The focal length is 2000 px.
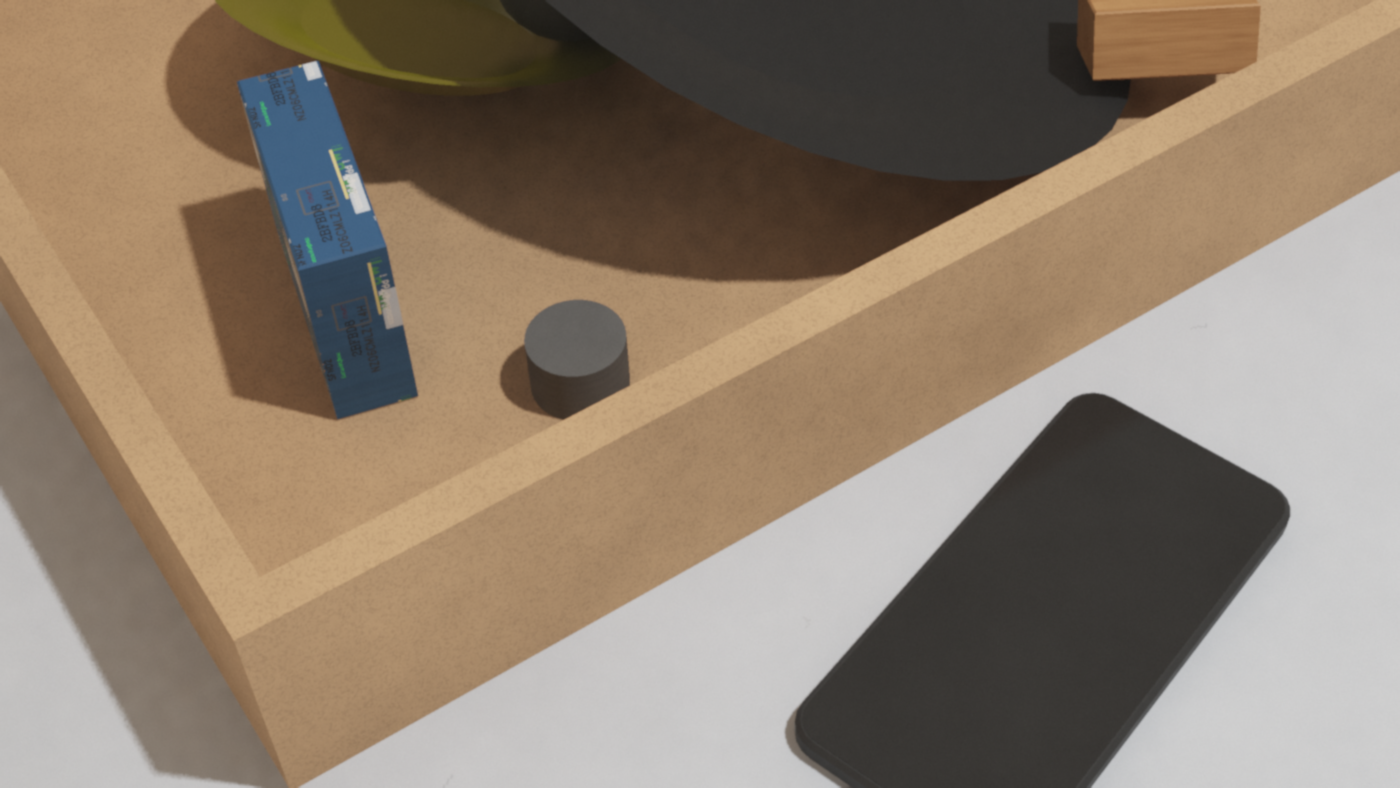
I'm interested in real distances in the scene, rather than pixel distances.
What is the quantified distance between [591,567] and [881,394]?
9.9 centimetres

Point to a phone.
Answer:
(1048, 612)

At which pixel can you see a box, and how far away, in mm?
[329,239], 571 mm

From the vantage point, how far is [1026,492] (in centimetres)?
58.6

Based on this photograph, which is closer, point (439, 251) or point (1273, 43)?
point (439, 251)

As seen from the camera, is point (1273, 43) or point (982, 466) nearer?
point (982, 466)

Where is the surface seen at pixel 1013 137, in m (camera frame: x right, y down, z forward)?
(0.102, -0.083, 0.649)

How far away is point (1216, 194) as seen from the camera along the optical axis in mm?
616

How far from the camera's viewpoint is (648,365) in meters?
0.628

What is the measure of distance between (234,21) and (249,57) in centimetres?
2.2

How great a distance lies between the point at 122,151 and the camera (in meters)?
0.697

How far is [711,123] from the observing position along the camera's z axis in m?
0.698

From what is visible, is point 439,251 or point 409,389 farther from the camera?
point 439,251

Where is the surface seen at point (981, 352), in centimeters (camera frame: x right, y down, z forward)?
(8.4, -1.2, 59.7)

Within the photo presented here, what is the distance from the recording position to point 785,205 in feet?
2.204

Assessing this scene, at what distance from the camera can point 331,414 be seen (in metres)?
0.619

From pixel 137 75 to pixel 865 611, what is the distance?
0.342 meters

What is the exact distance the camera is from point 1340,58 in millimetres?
604

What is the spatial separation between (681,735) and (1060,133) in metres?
0.244
